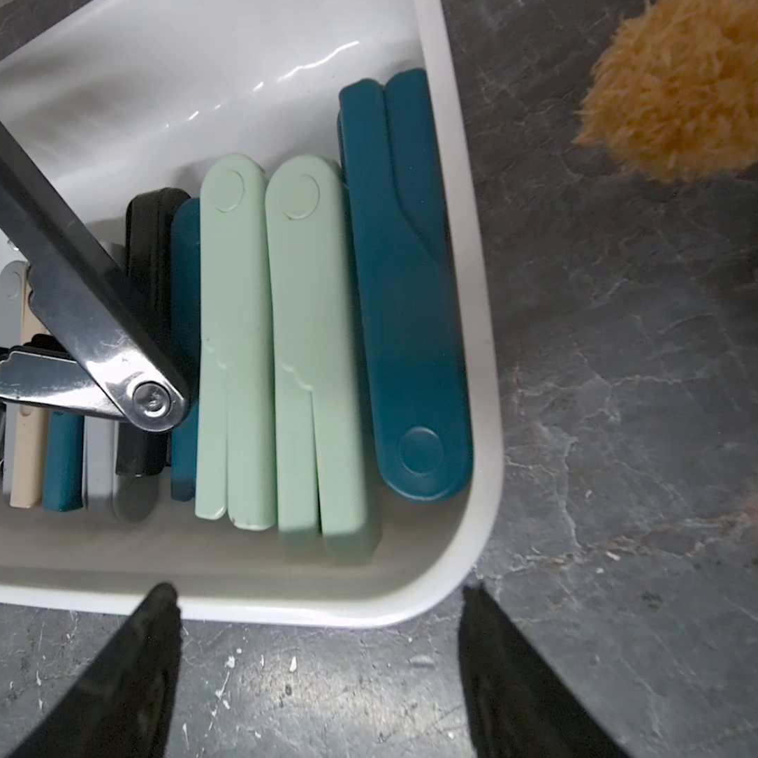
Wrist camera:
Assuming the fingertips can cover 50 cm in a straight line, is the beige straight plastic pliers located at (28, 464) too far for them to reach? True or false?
false
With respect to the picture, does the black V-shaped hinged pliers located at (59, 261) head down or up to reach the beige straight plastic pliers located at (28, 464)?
down
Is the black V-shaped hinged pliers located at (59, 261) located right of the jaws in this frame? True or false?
false
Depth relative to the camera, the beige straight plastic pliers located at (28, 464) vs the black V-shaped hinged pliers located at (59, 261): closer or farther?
farther
